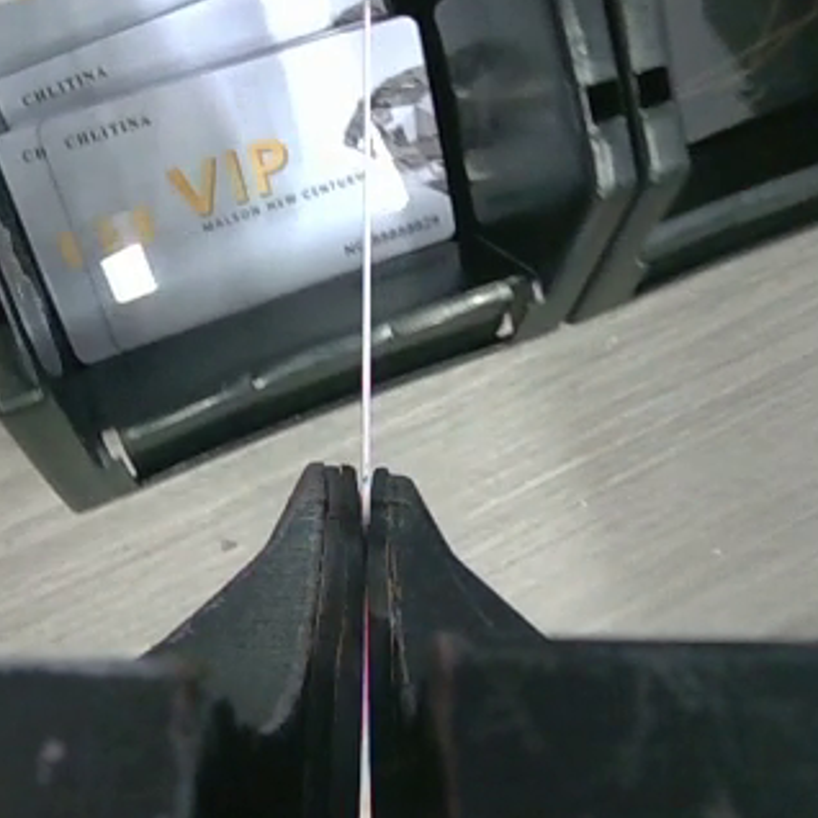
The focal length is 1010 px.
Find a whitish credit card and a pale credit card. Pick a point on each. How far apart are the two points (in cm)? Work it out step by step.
Whitish credit card: at (57, 245), depth ~ 21.5 cm
Pale credit card: at (212, 186), depth ~ 22.2 cm
Difference across the image ~ 3.5 cm
Depth difference = 22.2 - 21.5 = 0.7 cm
Distance = sqrt(difference across the image**2 + depth difference**2) = sqrt(3.5**2 + 0.7**2) = 3.6 cm
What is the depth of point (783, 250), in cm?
29.5
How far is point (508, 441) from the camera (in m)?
0.281
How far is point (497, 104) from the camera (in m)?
0.206
